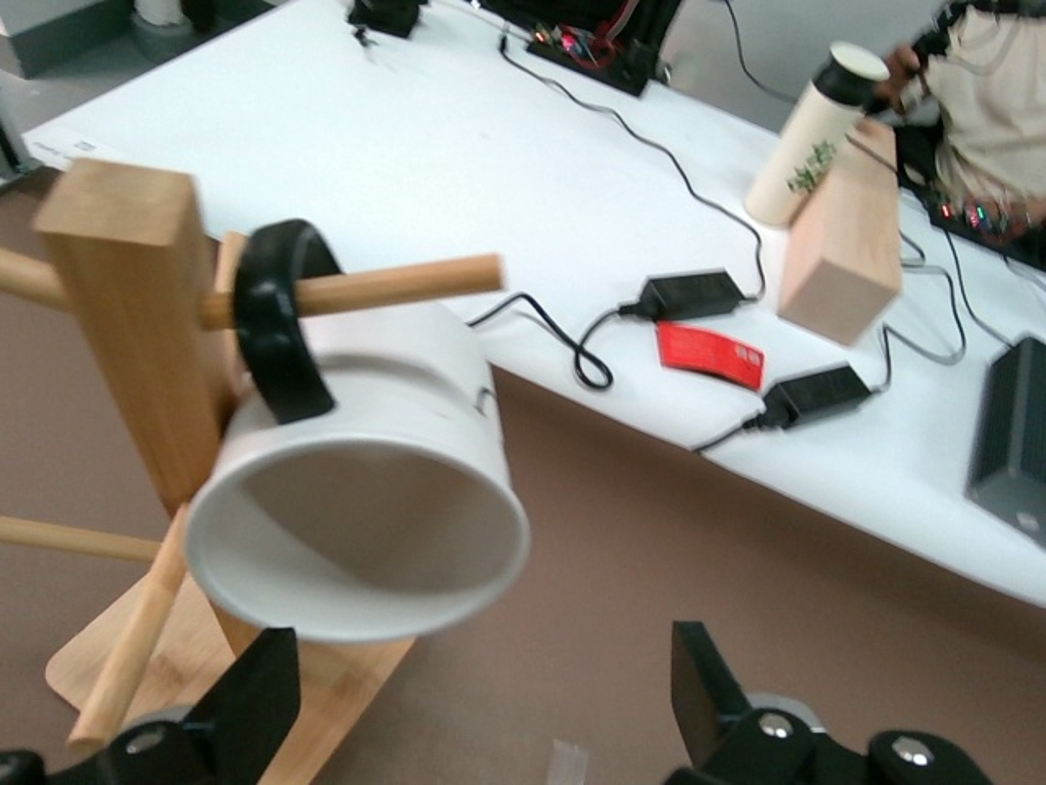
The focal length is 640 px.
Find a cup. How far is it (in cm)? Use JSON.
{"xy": [362, 522], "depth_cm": 21.9}
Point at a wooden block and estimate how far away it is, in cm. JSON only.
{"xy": [840, 278], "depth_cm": 66.0}
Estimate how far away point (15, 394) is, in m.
0.45
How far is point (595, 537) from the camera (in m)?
0.50
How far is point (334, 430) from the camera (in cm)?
15.4
